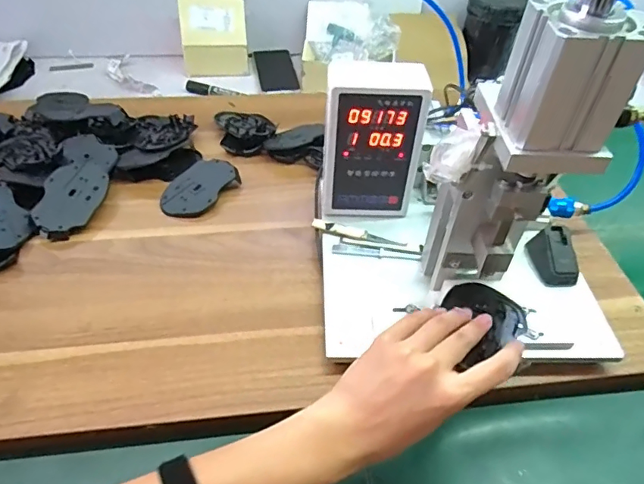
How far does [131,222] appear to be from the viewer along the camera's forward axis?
0.64 m

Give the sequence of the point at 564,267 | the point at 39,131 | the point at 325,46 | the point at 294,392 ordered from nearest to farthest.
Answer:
the point at 294,392
the point at 564,267
the point at 39,131
the point at 325,46

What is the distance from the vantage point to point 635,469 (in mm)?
466

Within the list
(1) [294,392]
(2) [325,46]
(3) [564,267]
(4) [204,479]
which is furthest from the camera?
(2) [325,46]

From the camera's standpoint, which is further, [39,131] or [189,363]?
[39,131]

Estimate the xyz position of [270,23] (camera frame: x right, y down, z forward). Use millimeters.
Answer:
(-108, -462, 1042)

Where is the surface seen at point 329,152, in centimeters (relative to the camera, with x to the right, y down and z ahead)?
(0.8, -10.2, 56.5)

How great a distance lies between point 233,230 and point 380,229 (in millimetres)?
191

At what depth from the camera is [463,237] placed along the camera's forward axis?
0.47 metres

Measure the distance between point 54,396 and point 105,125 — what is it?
43.5 cm

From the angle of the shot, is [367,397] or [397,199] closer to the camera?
[367,397]

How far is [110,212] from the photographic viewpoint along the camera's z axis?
2.119 ft

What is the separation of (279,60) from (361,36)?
0.629 feet

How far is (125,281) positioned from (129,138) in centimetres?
26.9

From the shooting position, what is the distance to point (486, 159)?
390 millimetres

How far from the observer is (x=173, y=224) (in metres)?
0.65

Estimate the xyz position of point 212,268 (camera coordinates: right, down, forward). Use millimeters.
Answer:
(-132, 32, 592)

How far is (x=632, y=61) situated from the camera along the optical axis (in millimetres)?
293

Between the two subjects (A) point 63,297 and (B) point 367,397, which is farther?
(A) point 63,297

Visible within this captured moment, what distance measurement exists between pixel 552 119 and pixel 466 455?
326 millimetres

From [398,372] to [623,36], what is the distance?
25.3 cm

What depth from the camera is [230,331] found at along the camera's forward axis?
0.53 m

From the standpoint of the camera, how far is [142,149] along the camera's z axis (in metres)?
0.73
